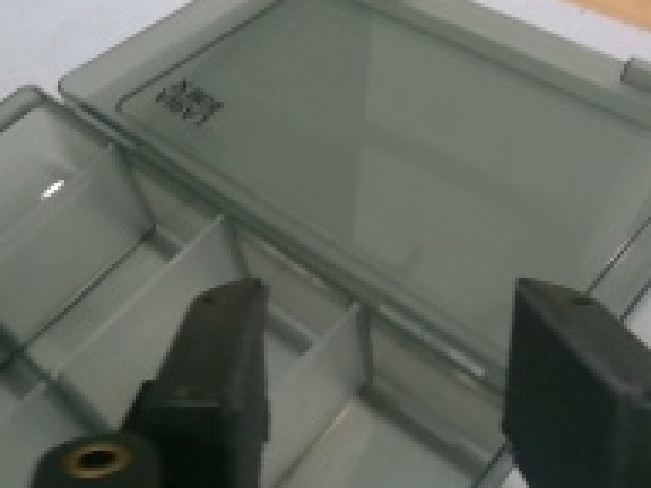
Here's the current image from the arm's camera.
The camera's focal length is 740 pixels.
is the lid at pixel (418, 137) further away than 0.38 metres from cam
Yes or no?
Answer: No.
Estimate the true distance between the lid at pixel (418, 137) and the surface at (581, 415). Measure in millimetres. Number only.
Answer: 197
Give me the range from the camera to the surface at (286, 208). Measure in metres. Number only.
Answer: 0.257
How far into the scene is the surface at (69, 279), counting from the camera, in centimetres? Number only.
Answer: 23.7
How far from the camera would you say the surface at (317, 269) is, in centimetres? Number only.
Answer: 19.3
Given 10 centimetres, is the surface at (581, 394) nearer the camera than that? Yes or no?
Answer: Yes.
